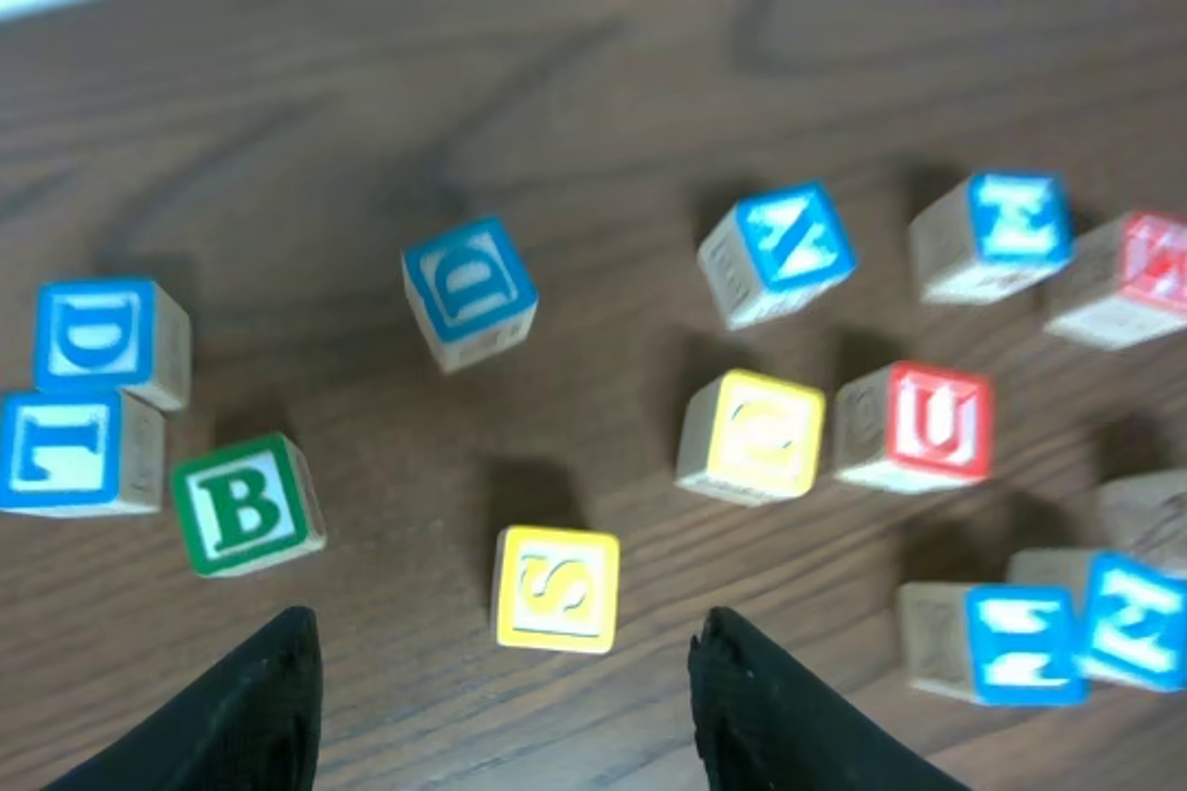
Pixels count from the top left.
Which side of the green block at pixel (245, 502) needs a block so the yellow-topped cube at pixel (557, 563) can't slide sideways into it, right or left, from the camera's view? right
Quick one: tapping the yellow-topped cube at pixel (557, 563) to move it farther from the green block at pixel (245, 502). left or right side, as seen in the image? left
